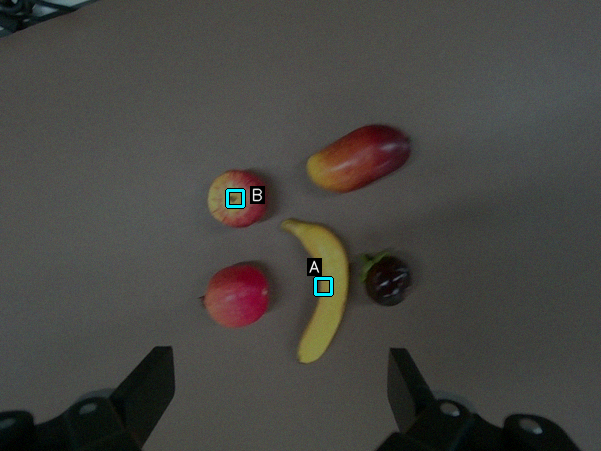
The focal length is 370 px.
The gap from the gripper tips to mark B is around 0.28 meters.
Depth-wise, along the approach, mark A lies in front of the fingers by 0.29 meters.
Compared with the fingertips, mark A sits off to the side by 0.03 meters right.
